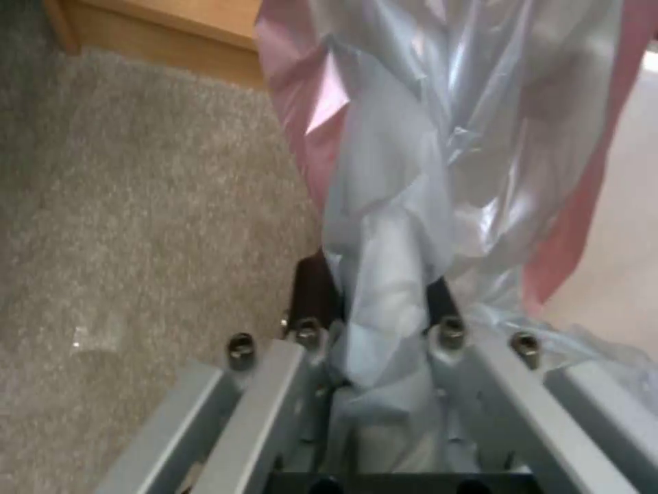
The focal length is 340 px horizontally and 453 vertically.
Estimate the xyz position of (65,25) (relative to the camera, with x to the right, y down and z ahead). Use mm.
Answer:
(-270, -168, 339)

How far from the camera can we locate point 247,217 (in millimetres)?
364

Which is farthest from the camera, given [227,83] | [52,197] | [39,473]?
[227,83]

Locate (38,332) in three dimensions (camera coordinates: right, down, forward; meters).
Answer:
(-0.250, 0.056, 0.285)

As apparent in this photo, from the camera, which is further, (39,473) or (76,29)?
(76,29)

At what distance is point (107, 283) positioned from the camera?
0.310 meters

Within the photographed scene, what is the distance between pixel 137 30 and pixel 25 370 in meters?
0.263

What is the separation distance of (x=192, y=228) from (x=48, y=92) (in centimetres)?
18.1

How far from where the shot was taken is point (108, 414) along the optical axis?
284 mm

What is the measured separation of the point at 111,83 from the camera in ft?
1.184

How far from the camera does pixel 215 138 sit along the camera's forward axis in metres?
0.377

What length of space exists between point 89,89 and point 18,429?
0.251 metres

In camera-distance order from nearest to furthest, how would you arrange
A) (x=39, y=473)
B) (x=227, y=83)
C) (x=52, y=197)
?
(x=39, y=473), (x=52, y=197), (x=227, y=83)

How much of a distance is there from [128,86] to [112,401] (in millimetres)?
246

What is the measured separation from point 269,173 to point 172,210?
10.8 cm

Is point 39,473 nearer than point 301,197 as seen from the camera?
Yes

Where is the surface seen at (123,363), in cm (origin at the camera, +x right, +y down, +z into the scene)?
(-18.4, 7.9, 29.7)

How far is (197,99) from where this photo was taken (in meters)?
0.382

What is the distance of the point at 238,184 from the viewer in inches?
14.60

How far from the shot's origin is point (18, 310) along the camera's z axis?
0.285 meters

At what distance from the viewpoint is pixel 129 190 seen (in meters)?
0.337

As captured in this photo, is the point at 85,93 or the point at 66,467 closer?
the point at 66,467

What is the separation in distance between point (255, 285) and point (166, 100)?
186mm
